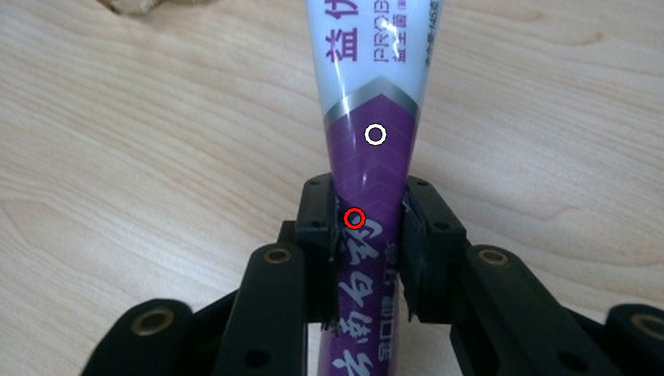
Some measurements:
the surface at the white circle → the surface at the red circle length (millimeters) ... 22
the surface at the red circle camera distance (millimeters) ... 88
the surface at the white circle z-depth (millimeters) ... 82
